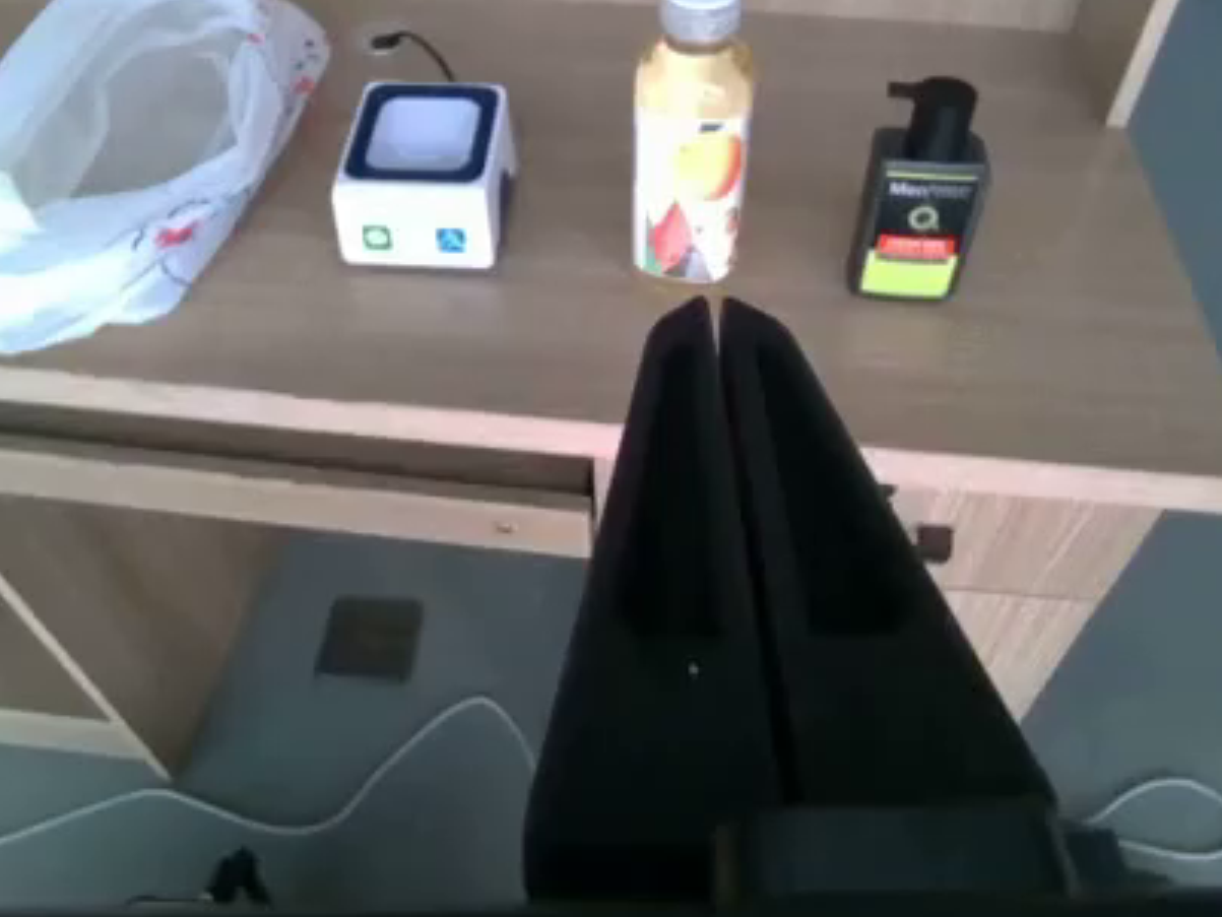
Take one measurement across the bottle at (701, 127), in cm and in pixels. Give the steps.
Physical size ≈ 6.0 cm
Opposite edges: (635, 122), (747, 132)
Apparent size = √((747 − 635)² + (132 − 122)²) = 112 px
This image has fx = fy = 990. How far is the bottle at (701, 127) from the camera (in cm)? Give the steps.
Depth = focal length × physical size / apparent size = 990 × 6.0 / 112 = 53.0 cm
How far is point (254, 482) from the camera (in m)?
0.631
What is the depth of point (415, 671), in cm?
116.5
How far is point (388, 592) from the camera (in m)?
1.229
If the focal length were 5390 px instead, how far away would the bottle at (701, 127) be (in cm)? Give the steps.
Depth = focal length × physical size / apparent size = 5390 × 6.0 / 112 = 288.8 cm
